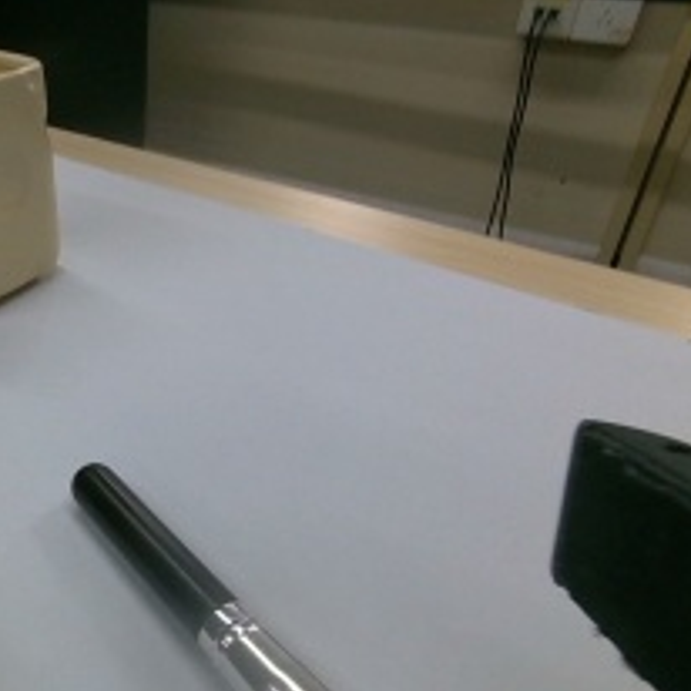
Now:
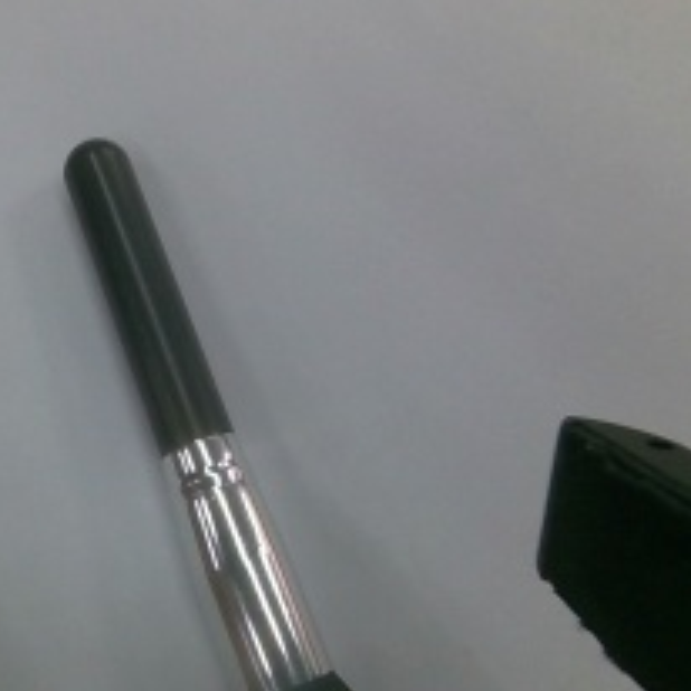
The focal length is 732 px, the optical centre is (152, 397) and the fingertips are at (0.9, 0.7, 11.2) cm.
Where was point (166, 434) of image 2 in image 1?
[193, 615]
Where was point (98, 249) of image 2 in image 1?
[108, 524]
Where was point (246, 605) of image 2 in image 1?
out of view
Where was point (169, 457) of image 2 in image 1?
[200, 632]
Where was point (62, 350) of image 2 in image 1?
[91, 602]
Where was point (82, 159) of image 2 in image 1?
[82, 477]
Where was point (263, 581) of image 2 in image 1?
[300, 684]
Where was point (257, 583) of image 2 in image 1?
[295, 686]
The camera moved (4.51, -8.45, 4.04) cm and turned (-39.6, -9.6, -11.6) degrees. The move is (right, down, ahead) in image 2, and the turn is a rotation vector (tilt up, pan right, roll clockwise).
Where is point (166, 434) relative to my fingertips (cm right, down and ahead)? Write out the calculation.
Match in image 1: (193, 615)
Lens distortion: small
Corrected for the turn = (193, 615) rotated by (39.6, 9.6, 11.6) degrees = (334, 106)
Parallax in y = 106 - 434 = -328 px
Pixels from centre = 106 - 397 = -291 px
Depth = (focal length * move down - pixels from centre * move ahead) / parallax = (732 * (-8.45) - (-291) * 4.04) / (-328) = (-6185.4 - (-1175.64)) / (-328) = -5009.76 / (-328) = 15.3 cm
Right of the camera = (x - centre x) * depth / focal length = (166 - 152) * 15.3 / 732 = 0.3 cm
Down from the camera = (y - centre y) * depth / focal length = (434 - 397) * 15.3 / 732 = 0.8 cm
From the fingertips = (right, down, depth) - fingertips = (0.3, 0.8, 15.3) - (0.9, 0.7, 11.2) = (-0.6, 0.1, 4.1) cm
Between the fingers? no
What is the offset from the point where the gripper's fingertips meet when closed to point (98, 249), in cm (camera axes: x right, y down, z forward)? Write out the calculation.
Match in image 1: (108, 524)
Lens distortion: small
Corrected for the turn = (108, 524) rotated by (39.6, 9.6, 11.6) degrees = (268, -19)
Parallax in y = -19 - 249 = -268 px
Pixels from centre = -19 - 397 = -416 px
Depth = (focal length * move down - pixels from centre * move ahead) / parallax = (732 * (-8.45) - (-416) * 4.04) / (-268) = (-6185.4 - (-1680.64)) / (-268) = -4504.76 / (-268) = 16.8 cm
Right of the camera = (x - centre x) * depth / focal length = (98 - 152) * 16.8 / 732 = -1.2 cm
Down from the camera = (y - centre y) * depth / focal length = (249 - 397) * 16.8 / 732 = -3.4 cm
From the fingertips = (right, down, depth) - fingertips = (-1.2, -3.4, 16.8) - (0.9, 0.7, 11.2) = (-2.1, -4.1, 5.6) cm
Between the fingers? no
